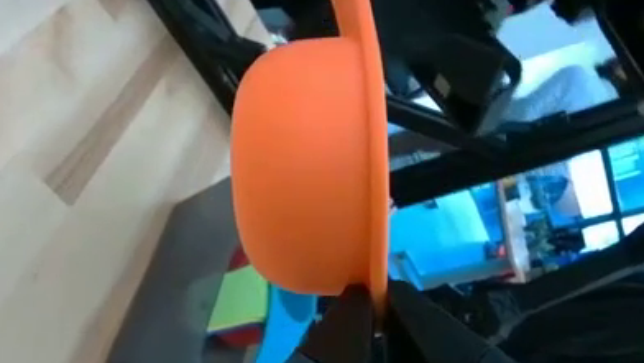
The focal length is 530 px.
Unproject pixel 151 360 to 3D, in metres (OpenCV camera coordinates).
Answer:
(-0.099, 0.104, 0.303)

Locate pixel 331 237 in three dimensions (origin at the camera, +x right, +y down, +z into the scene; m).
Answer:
(0.002, 0.011, 0.103)

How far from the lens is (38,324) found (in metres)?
0.287

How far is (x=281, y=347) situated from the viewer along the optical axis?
1.221 feet

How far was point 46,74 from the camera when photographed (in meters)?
0.348

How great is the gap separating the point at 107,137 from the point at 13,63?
0.075 meters

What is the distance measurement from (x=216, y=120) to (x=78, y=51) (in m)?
0.155

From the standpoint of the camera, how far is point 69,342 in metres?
0.301

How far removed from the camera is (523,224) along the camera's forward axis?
3.731 meters

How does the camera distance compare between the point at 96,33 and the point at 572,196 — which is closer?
the point at 96,33

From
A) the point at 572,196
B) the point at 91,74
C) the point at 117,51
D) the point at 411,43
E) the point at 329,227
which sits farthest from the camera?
the point at 572,196

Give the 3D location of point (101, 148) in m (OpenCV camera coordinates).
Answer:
(-0.153, -0.022, 0.370)

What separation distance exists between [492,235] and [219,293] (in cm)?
362.2

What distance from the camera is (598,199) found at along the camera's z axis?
3.786 m

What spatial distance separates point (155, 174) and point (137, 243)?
62 millimetres

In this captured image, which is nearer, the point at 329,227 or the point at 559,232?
the point at 329,227

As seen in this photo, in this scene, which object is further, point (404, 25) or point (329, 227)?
point (404, 25)

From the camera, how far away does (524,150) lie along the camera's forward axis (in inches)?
20.21

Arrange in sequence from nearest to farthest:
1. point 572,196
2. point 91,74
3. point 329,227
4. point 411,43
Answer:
point 329,227 → point 411,43 → point 91,74 → point 572,196

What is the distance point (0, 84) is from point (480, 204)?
3.702m

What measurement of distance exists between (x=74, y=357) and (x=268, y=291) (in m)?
0.130

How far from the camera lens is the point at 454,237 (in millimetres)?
3738

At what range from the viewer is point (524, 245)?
3654mm
